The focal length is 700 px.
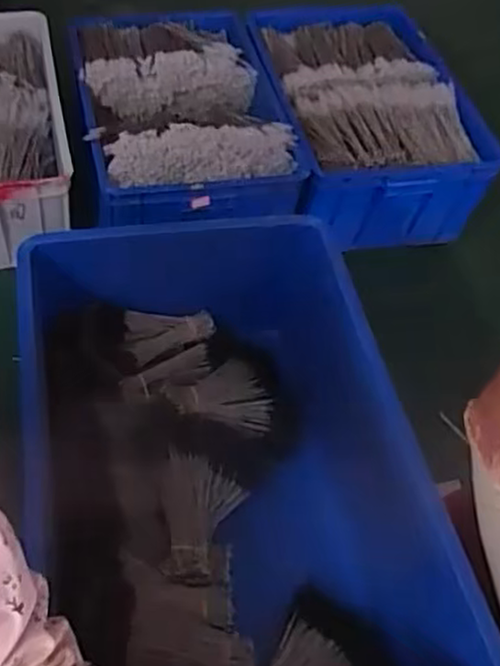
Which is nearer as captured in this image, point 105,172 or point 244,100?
point 105,172

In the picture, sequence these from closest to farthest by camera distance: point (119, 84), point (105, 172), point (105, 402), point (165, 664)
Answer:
point (165, 664), point (105, 402), point (105, 172), point (119, 84)

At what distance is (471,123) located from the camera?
1542 millimetres

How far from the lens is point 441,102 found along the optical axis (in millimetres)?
1544

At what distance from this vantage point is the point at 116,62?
1428mm

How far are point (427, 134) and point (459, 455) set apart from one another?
2.175 ft

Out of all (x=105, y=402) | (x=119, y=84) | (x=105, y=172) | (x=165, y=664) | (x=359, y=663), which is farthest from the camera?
(x=119, y=84)

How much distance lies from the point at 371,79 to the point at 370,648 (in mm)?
1206

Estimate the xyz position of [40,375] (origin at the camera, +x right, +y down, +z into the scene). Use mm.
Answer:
(-272, 55, 883)

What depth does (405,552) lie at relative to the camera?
0.809 m

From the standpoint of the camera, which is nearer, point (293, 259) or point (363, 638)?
point (363, 638)

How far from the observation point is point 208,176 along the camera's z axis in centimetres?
132.3

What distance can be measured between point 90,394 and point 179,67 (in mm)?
862

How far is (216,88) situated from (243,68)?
0.079 meters

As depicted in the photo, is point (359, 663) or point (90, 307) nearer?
point (359, 663)

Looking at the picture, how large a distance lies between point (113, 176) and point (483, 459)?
33.03 inches

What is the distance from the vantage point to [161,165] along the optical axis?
1.300 meters

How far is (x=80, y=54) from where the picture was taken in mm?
1447

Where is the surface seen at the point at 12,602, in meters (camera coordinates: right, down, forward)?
(-0.106, 0.119, 0.306)

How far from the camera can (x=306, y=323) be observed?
1.024 metres

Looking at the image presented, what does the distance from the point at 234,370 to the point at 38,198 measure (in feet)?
1.795

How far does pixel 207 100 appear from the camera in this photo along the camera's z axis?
60.05 inches

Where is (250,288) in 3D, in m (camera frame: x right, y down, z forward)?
(-0.002, -0.067, 1.028)
